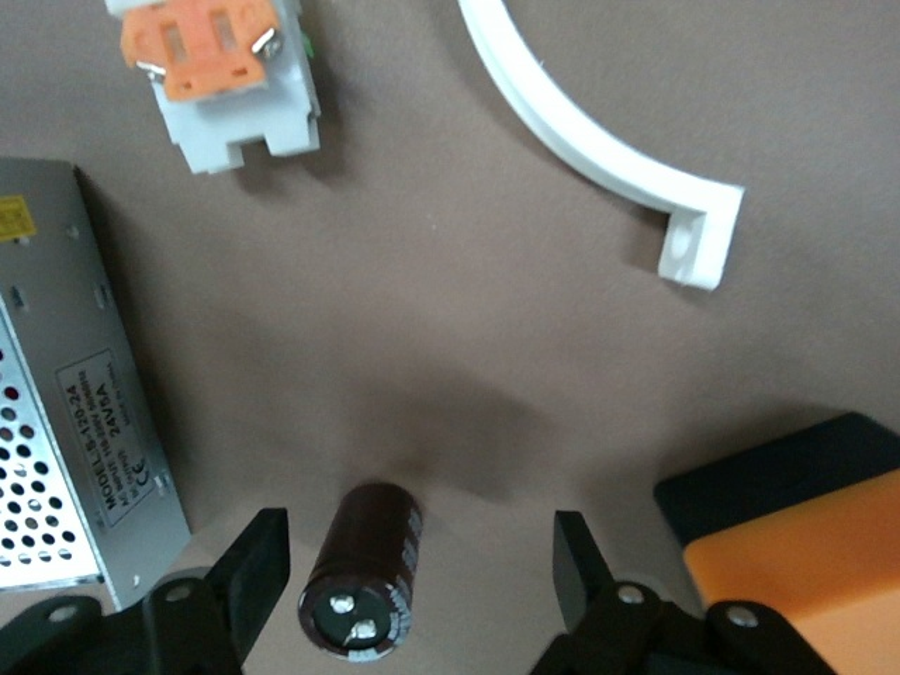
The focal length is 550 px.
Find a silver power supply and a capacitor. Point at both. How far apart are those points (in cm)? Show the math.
Silver power supply: pixel (72, 380), depth ~ 14.5 cm
Capacitor: pixel (362, 570), depth ~ 14.3 cm
Offset across the image ~ 9.3 cm
Depth offset = 14.5 - 14.3 = 0.2 cm
Distance = sqrt(offset across the image**2 + depth offset**2) = sqrt(9.3**2 + 0.2**2) = 9.3 cm
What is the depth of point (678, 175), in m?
0.128
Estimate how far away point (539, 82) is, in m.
0.126
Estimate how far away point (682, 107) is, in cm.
14.6
